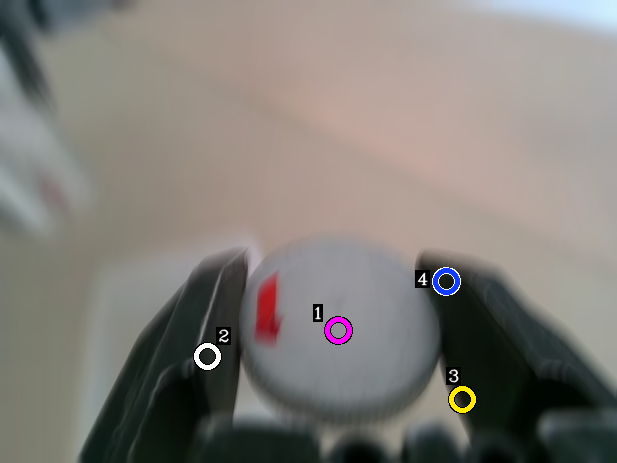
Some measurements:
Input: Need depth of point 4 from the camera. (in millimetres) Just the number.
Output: 87
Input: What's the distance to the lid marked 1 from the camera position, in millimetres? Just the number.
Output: 82
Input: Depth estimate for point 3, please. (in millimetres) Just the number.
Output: 78
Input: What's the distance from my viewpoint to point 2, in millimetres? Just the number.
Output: 64
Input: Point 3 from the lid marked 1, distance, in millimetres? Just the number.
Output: 29
